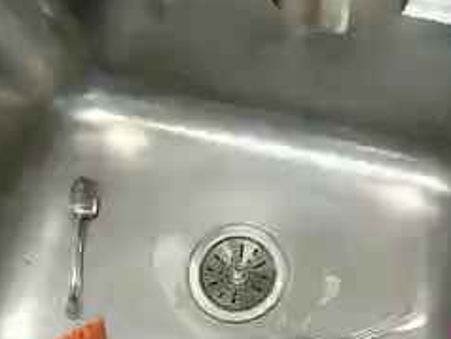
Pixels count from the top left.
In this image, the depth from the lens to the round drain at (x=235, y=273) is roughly 51 cm.
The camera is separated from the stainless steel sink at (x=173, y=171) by 53 cm.
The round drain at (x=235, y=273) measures 11 cm across.
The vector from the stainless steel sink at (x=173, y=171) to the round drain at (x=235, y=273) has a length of 14 cm.
